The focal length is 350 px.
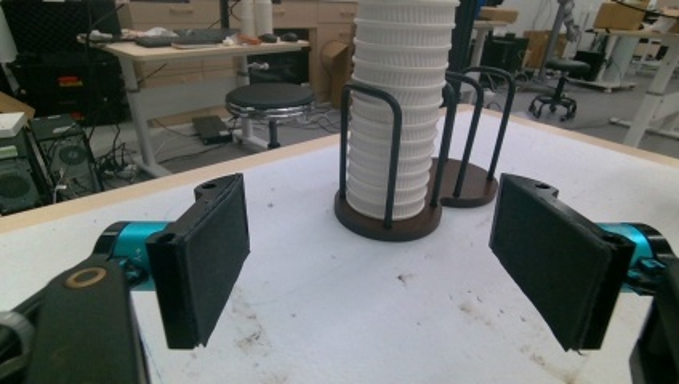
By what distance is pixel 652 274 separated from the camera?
0.069 m

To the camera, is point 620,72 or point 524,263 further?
point 620,72

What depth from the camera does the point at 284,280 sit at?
0.870 ft

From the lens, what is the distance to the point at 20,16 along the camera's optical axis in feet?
6.806

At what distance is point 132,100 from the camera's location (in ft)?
5.030

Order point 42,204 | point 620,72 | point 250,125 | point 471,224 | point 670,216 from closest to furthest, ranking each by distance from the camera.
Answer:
point 471,224
point 670,216
point 42,204
point 250,125
point 620,72

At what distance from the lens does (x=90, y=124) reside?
2310 millimetres

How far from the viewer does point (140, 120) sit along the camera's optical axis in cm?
157.7

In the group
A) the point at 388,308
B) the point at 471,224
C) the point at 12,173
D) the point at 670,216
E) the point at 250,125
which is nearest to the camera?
the point at 388,308

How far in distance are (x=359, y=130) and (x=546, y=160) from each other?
0.339 metres

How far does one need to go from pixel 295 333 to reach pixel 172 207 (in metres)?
0.202

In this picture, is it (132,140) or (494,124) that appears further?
(132,140)

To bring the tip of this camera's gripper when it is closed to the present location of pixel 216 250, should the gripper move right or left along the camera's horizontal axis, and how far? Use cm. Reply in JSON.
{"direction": "left", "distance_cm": 3.8}

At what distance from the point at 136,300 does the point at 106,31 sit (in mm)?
1619

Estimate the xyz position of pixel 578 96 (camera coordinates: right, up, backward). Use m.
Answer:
(2.660, 1.062, -3.837)

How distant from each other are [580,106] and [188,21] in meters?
3.654

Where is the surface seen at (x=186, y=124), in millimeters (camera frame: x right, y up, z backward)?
(-1067, 474, -2412)

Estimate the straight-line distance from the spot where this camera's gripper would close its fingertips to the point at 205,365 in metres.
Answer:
0.156

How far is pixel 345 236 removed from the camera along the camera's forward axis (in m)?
0.318

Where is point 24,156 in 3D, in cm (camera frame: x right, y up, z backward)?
(-101.0, 11.6, -110.6)

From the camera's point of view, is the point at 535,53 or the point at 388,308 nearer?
the point at 388,308

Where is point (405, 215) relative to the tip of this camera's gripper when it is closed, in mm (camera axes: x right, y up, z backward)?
(51, -14, -207)

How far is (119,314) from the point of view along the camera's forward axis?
5.3 cm

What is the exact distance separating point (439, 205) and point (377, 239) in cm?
8.1

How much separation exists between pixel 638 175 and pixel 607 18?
8.070 feet

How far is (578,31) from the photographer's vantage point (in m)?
3.904

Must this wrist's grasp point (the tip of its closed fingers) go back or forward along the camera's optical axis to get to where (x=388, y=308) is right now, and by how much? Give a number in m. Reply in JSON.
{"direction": "forward", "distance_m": 0.132}
